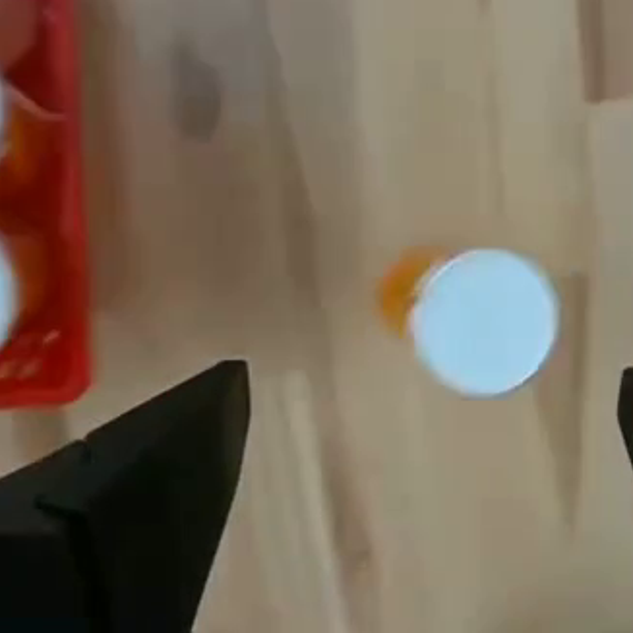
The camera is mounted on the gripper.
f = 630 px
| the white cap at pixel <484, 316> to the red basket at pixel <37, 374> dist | 0.129 meters |
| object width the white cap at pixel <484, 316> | 0.045 meters |
